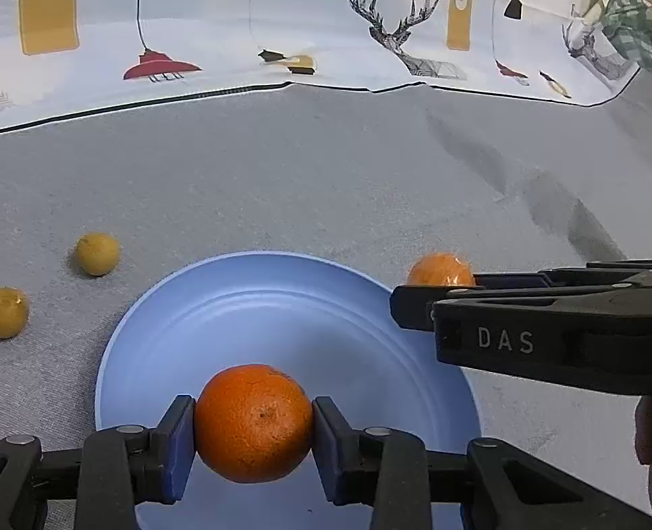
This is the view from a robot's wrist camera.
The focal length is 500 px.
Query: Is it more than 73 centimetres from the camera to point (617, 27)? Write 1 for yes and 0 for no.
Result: 1
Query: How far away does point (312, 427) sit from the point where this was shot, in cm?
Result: approximately 13.5 centimetres
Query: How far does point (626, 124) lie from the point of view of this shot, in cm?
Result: approximately 87.5 centimetres
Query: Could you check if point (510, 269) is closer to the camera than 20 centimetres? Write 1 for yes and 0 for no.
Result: 0
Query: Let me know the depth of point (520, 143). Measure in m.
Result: approximately 0.607 metres
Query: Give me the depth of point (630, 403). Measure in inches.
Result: approximately 13.8 inches
